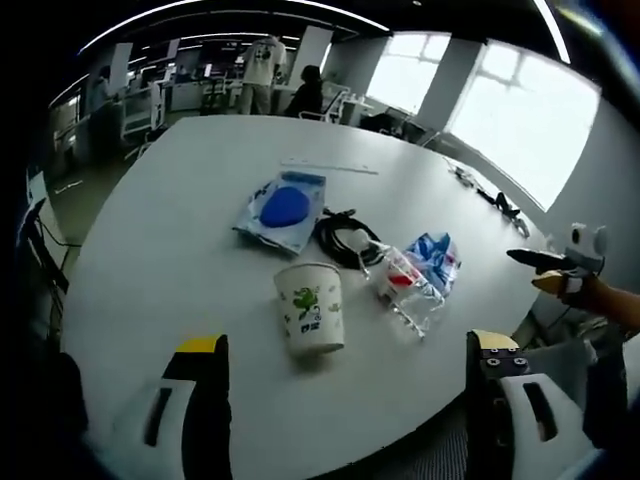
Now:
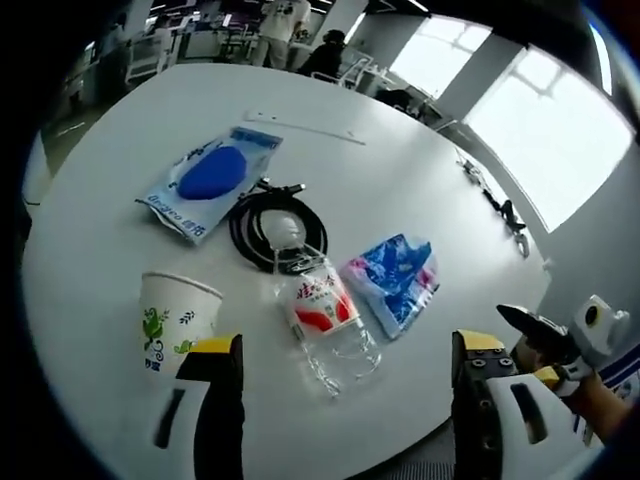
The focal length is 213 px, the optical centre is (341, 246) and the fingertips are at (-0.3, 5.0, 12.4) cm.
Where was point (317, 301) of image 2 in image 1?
[400, 268]
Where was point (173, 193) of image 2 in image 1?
[259, 223]
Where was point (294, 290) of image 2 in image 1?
[384, 267]
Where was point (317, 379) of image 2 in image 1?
[408, 327]
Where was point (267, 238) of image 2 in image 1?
[347, 246]
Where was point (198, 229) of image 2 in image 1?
[294, 246]
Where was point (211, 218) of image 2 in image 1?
[300, 238]
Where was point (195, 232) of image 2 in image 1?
[294, 248]
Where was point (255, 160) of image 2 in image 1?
[312, 195]
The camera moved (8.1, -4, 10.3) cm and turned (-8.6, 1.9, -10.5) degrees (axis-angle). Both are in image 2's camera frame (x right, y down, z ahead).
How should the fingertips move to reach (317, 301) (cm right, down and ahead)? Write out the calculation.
In image 1: (400, 268)
Lens distortion: small
Without the rotation = (400, 268) rotated by (8.6, -1.9, 10.5) degrees = (390, 246)
Disparity in x = 390 - 317 = 73 px
Pixels from centre = 390 - 341 = 49 px
Depth = (focal length × move right - pixels from centre × move ahead) / disparity = (213 × 8.1 - 49 × 10.3) / 73 = (1725.3 - 504.7) / 73 = 1220.6 / 73 = 16.7 cm
Right of the camera = (x - centre x) × depth / focal length = (317 - 341) × 16.7 / 213 = -1.9 cm
Down from the camera = (y - centre y) × depth / focal length = (301 - 246) × 16.7 / 213 = 4.3 cm
Offset = (right, down, depth) - fingertips = (-1.9, 4.3, 16.7) - (-0.3, 5.0, 12.4) = (-1.6, -0.7, 4.3) cm
Between the fingers? no
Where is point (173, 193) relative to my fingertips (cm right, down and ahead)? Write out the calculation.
In image 1: (259, 223)
Lens distortion: too large to triangulate
Depth ≈ 19.2 cm
Right of the camera ≈ -20.4 cm
Down from the camera ≈ -6.4 cm
Offset = (right, down, depth) - fingertips = (-20.4, -6.4, 19.2) - (-0.3, 5.0, 12.4) = (-20.1, -11.4, 6.8) cm
Between the fingers? no
